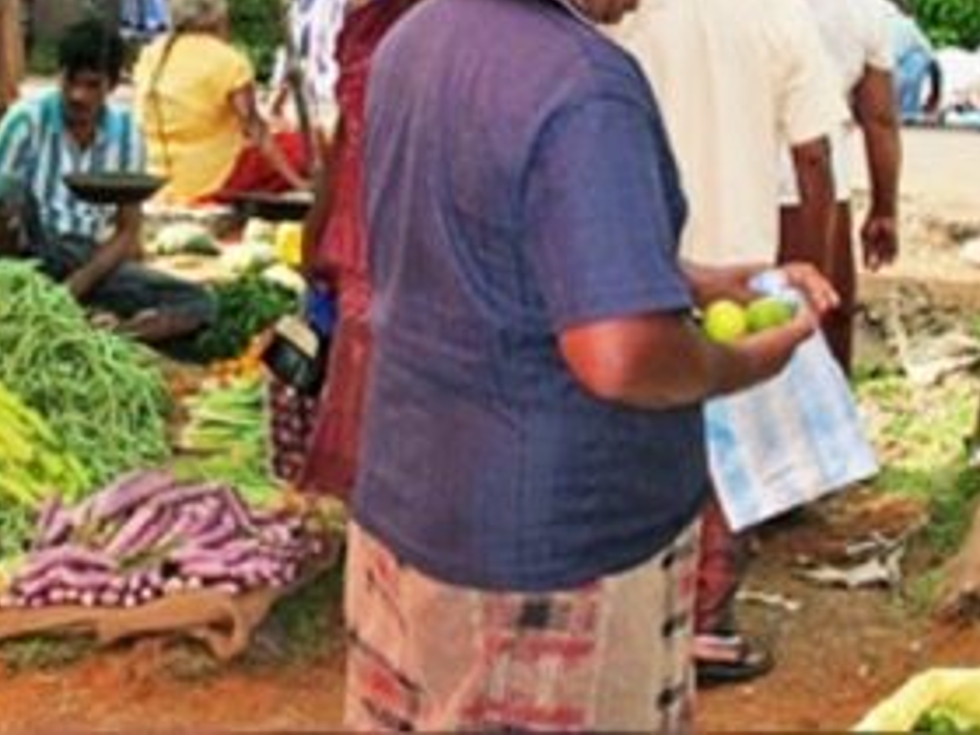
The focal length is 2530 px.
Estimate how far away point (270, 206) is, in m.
8.64
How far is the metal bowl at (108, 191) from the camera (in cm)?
804.7
